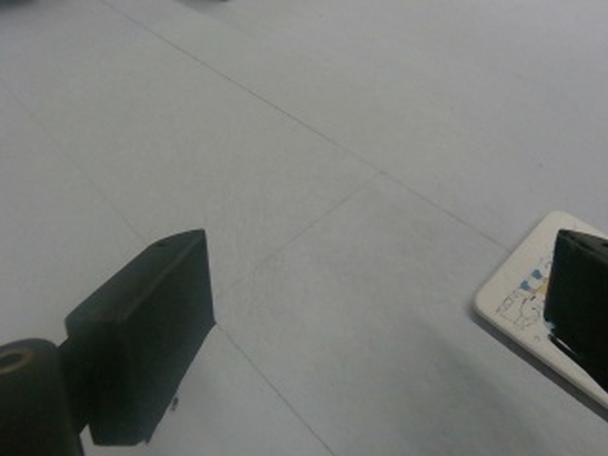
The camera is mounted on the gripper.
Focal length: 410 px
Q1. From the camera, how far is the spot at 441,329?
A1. 5.2 inches

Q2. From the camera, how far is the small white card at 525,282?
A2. 5.2 inches

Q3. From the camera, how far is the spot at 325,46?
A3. 10.0 inches

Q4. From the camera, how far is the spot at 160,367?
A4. 3.0 inches

